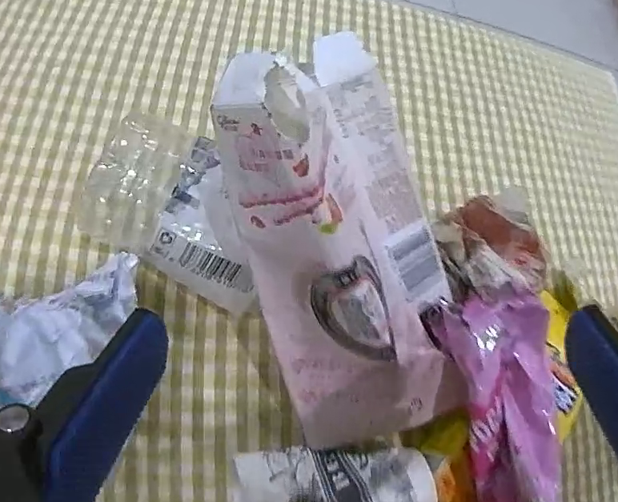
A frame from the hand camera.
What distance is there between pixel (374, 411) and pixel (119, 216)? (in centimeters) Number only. 12.7
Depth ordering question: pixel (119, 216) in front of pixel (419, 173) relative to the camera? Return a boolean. true
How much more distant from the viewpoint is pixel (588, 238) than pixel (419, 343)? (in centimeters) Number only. 12.5
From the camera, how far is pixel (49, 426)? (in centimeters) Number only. 7.6
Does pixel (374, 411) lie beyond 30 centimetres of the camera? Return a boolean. false
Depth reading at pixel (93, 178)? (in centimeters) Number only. 18.1
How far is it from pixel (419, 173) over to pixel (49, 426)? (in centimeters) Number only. 25.7
